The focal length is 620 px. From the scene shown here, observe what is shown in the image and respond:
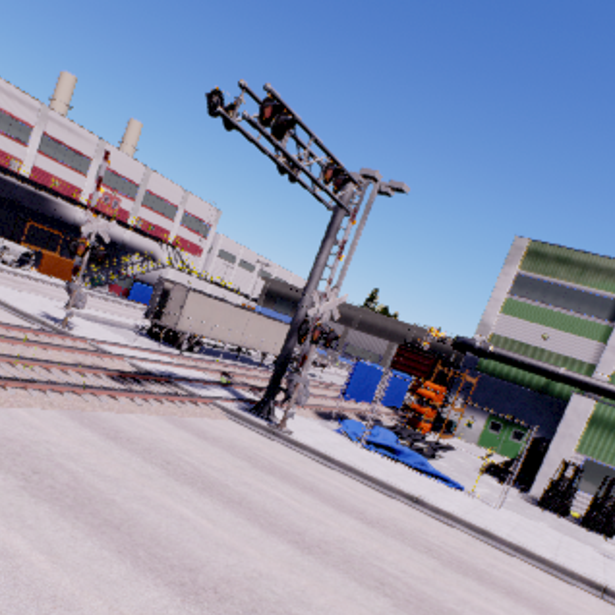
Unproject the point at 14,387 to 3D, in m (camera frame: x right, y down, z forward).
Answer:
(-6.91, 1.90, 13.59)

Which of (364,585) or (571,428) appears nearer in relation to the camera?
(364,585)

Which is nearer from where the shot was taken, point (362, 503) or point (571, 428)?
point (362, 503)

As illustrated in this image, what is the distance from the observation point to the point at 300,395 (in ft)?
68.0

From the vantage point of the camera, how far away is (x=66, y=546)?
739cm

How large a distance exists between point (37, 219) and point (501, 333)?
43212mm

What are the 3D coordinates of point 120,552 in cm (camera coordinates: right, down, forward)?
(-255, 335, 785)

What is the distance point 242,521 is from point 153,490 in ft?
5.73

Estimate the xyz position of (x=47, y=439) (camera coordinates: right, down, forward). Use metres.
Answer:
(-5.06, 2.58, 11.20)

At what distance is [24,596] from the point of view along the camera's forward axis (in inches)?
234

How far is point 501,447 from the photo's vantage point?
4556cm

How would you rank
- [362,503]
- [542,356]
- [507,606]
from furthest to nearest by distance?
[542,356], [362,503], [507,606]

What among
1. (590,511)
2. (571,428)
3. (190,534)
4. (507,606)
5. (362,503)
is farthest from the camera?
(571,428)

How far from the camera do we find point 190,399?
20.1 metres

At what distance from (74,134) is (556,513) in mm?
55178

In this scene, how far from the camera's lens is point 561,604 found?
1389 centimetres

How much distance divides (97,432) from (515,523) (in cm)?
1388

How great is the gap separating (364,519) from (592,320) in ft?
116

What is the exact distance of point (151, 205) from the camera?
74.9 metres

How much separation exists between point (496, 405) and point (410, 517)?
104 feet

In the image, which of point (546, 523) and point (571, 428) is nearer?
point (546, 523)

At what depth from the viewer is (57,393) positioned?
14.6 m

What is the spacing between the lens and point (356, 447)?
23209 mm
